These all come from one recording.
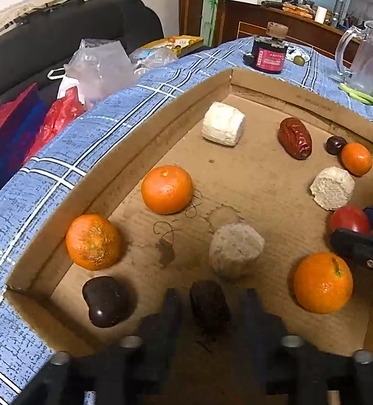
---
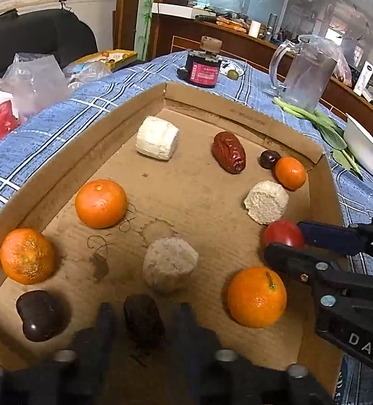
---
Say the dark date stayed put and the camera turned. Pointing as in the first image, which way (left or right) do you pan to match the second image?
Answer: right
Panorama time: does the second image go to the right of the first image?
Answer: yes
